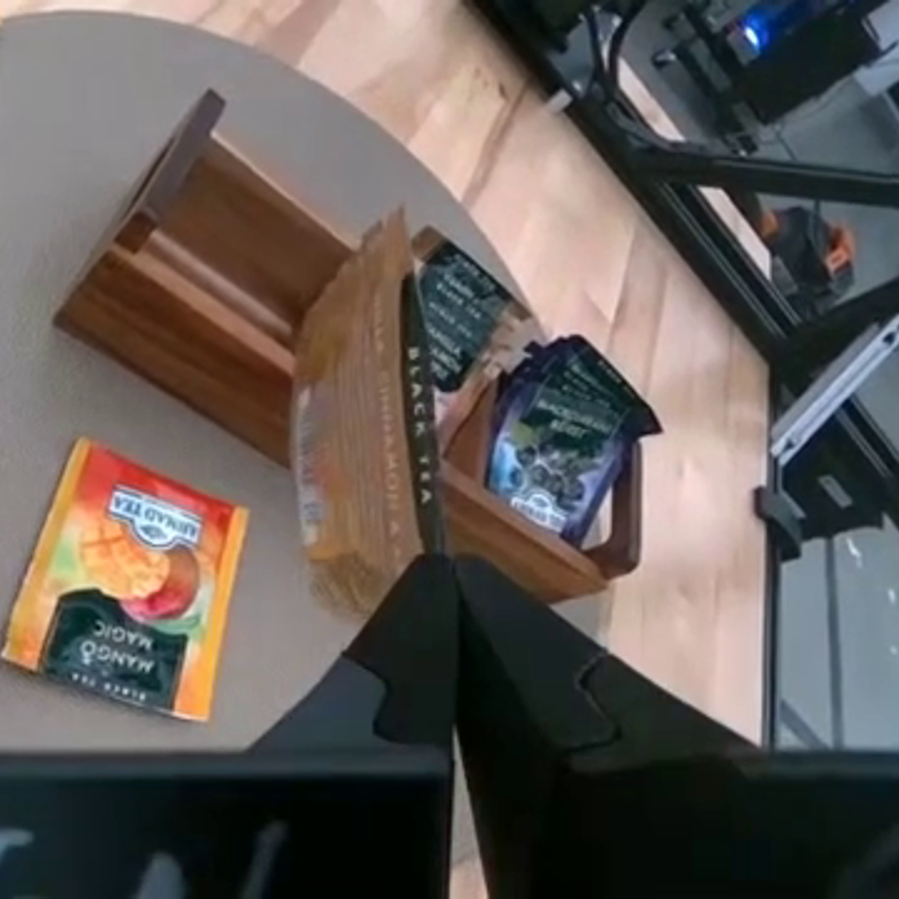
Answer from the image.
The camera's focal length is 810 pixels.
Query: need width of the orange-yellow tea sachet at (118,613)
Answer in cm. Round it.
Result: 6 cm
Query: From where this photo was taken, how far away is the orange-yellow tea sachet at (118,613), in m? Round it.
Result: 0.25 m
